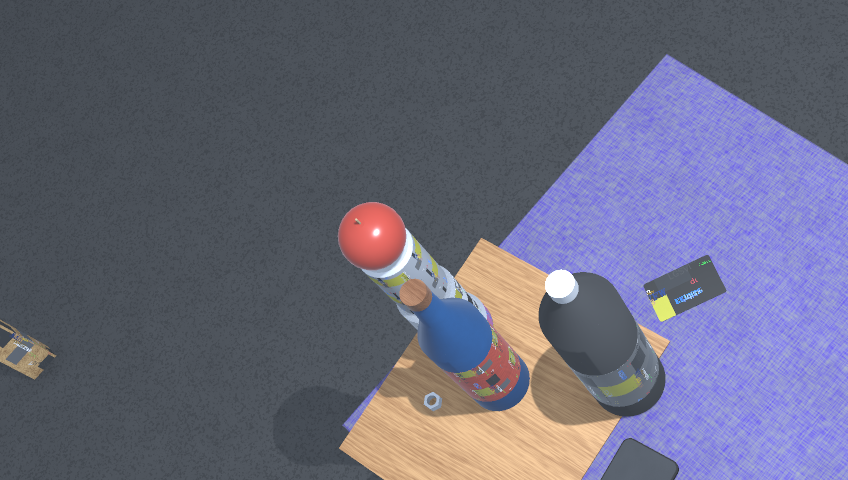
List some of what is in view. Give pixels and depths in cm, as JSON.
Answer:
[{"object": "card", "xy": [684, 288], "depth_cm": 162.2}]

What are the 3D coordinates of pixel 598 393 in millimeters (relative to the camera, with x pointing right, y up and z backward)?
(195, -171, -1516)

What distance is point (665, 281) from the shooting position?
1.63m

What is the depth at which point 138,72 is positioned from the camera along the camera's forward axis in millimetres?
2988

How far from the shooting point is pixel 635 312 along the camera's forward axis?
1633 millimetres

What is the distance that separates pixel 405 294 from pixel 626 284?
1.194 ft

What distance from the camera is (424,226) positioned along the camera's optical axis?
2577mm

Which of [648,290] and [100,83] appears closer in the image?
[648,290]

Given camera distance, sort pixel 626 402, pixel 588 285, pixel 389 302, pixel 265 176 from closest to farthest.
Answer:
pixel 588 285 → pixel 626 402 → pixel 389 302 → pixel 265 176

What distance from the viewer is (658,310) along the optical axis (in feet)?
5.32

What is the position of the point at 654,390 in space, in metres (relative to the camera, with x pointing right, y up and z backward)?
(0.263, -0.172, -1.551)

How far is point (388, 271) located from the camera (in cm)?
146.0

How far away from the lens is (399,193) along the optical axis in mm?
2626

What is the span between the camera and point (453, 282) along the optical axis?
1.57 m

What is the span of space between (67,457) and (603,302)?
1.59 metres

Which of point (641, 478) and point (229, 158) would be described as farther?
point (229, 158)

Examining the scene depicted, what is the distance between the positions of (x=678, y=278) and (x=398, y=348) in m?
0.94

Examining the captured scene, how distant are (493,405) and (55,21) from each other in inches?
75.51
